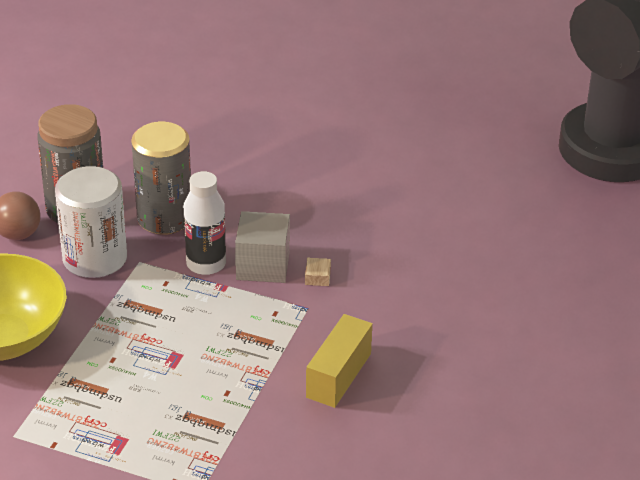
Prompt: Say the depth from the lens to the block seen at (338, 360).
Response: ~1.76 m.

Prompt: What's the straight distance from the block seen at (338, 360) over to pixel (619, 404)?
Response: ~0.30 m.

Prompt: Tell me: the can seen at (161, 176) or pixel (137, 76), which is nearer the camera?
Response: The can seen at (161, 176).

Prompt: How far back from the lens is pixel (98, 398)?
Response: ~1.77 m.

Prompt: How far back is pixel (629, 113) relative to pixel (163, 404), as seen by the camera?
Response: ~0.27 m.

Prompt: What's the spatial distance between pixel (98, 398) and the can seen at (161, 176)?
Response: ~0.29 m.

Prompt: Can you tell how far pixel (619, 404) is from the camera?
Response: ~1.78 m.

